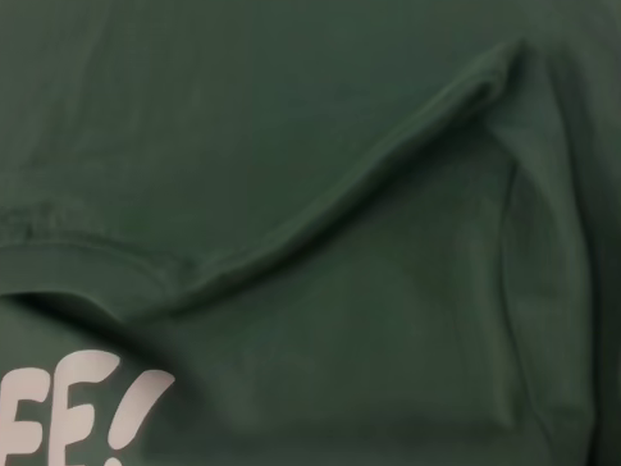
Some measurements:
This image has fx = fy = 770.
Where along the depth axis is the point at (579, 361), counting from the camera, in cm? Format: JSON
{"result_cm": 22.3}
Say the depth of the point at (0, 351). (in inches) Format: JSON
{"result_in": 13.5}
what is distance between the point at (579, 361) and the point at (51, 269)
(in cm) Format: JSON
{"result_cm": 23.4}
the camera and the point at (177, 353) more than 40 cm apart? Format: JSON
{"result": false}
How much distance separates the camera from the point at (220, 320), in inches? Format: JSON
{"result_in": 11.5}
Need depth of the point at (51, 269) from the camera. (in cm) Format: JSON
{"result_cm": 35.3}
